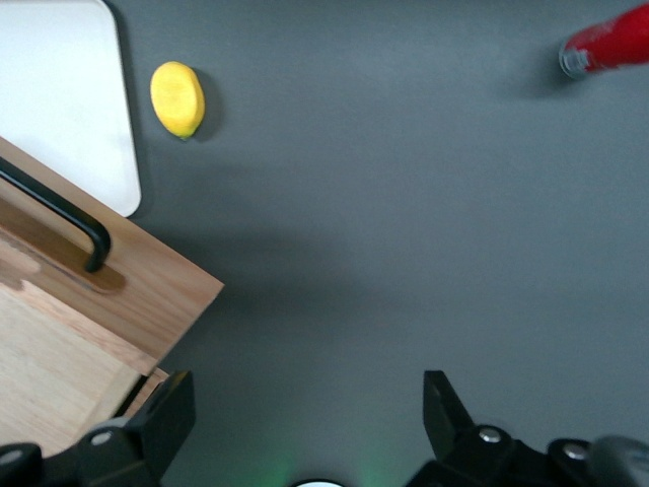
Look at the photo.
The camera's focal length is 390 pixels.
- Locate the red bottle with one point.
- [609, 45]
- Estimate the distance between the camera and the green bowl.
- This photo doesn't show any green bowl.
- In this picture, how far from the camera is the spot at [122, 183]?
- It's about 516 mm away.
